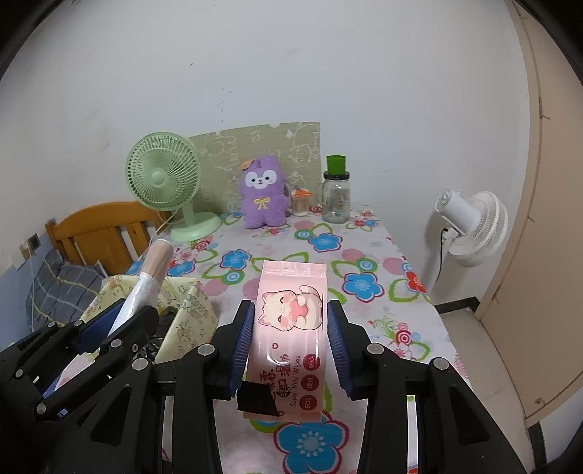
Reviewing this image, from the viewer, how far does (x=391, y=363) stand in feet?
0.22

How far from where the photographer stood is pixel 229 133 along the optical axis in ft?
2.04

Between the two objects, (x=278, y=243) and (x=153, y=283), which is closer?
(x=153, y=283)

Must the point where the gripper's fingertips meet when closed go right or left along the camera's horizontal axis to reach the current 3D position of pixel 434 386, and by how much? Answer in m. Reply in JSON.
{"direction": "right", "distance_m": 0.046}

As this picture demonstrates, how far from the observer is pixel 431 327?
0.980ft

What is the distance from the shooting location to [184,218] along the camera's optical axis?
0.64 metres

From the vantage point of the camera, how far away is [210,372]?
68 mm

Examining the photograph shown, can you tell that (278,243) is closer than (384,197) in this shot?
Yes

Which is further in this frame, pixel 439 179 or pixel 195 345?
pixel 439 179

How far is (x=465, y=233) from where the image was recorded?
0.60m

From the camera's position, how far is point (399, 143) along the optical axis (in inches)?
24.59

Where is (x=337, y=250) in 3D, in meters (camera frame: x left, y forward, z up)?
(-0.111, 0.511, -0.001)

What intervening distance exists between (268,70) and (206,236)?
21.22 inches

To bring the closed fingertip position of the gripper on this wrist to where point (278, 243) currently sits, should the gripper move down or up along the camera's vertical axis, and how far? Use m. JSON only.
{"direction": "up", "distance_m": 0.053}

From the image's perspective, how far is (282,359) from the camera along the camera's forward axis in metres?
0.10

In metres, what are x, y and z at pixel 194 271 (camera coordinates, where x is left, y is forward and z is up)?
(0.217, 0.481, -0.049)

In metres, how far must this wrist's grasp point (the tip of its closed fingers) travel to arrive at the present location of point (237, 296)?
0.30

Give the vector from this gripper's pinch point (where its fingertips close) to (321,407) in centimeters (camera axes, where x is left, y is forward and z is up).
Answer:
(-1.5, -3.7, -4.3)

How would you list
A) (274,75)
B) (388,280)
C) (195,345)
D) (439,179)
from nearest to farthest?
(195,345)
(388,280)
(274,75)
(439,179)

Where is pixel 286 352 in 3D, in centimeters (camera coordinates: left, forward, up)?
(0.1, 10.3, -5.1)

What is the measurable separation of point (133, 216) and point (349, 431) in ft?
3.04

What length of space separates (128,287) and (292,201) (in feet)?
1.63

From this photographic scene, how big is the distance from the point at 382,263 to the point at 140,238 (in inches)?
34.59

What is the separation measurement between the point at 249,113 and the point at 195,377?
0.70 meters

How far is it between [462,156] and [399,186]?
320 mm

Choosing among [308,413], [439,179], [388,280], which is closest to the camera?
[308,413]

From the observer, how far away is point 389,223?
0.78m
